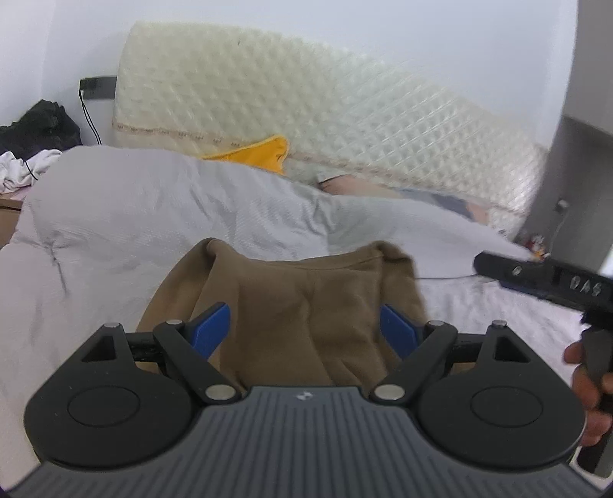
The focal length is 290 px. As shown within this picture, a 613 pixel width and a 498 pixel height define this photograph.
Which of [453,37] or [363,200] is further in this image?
[453,37]

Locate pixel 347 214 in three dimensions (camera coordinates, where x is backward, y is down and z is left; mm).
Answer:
(-683, -61, -86)

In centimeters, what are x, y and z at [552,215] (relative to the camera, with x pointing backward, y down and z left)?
(-121.0, -14.0, -137.2)

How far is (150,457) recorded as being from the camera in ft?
0.118

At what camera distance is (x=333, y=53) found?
2.477 feet

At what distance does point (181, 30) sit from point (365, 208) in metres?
0.774

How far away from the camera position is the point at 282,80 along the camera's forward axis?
2.519ft

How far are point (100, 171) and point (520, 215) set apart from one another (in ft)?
5.406

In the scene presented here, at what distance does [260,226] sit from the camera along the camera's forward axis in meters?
0.602

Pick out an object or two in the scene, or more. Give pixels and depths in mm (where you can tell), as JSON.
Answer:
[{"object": "yellow cloth", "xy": [268, 151], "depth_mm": 792}, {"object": "quilted white headboard", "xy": [307, 104], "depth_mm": 811}, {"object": "brown garment", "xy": [307, 303]}, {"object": "grey duvet", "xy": [153, 207], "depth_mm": 533}]

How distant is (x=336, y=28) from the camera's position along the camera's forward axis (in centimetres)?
76.9

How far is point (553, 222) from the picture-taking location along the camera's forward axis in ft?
4.048

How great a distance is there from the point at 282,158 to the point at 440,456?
32.78 inches

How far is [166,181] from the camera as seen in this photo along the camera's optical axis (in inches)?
22.97

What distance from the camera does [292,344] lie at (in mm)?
325

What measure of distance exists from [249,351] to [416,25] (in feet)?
3.685

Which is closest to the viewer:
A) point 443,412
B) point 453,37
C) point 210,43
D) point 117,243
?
point 443,412

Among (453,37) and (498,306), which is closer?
(498,306)
